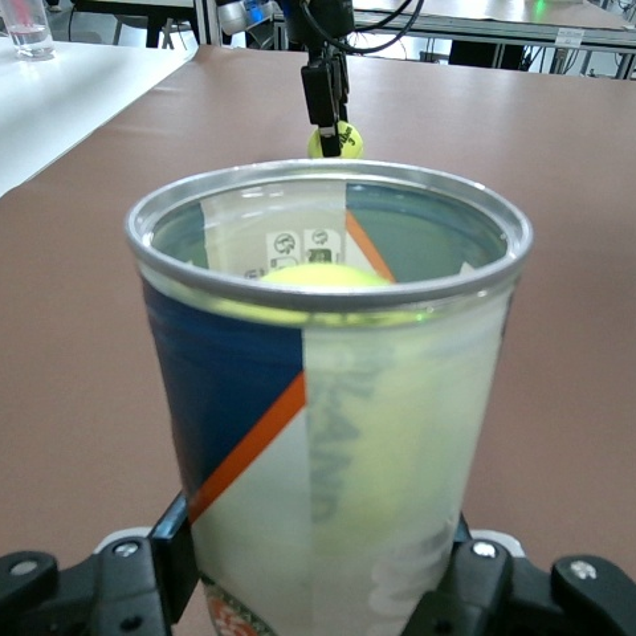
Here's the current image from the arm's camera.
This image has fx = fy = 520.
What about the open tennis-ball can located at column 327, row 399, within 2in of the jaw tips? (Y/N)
N
